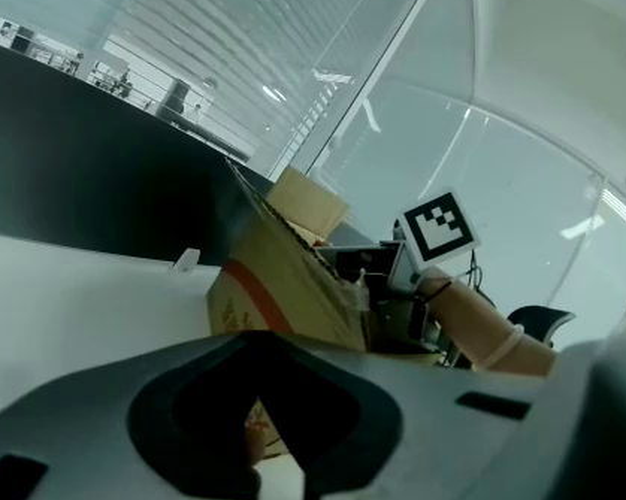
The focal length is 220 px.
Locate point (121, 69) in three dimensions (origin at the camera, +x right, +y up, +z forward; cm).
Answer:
(-25.9, 25.7, 18.0)

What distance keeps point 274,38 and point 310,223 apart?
1.204 feet

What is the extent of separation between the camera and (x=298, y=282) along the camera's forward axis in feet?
0.758

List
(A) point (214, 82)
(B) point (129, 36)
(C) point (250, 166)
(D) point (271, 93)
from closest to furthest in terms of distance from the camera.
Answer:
(B) point (129, 36) → (A) point (214, 82) → (D) point (271, 93) → (C) point (250, 166)

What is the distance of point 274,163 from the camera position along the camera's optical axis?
0.508 m

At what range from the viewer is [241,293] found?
1.007 feet

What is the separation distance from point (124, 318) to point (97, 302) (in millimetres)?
45

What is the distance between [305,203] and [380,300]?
0.723 feet

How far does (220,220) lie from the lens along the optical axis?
415 mm

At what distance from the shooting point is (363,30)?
0.417 m

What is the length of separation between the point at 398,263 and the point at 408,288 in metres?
0.026

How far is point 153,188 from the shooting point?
276 millimetres

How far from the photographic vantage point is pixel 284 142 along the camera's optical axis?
48.8 centimetres

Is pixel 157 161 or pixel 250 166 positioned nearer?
pixel 157 161

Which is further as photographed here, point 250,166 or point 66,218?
point 250,166

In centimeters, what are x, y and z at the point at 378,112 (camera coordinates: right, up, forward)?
(22.9, 42.7, 65.1)

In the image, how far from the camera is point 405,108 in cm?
75.4
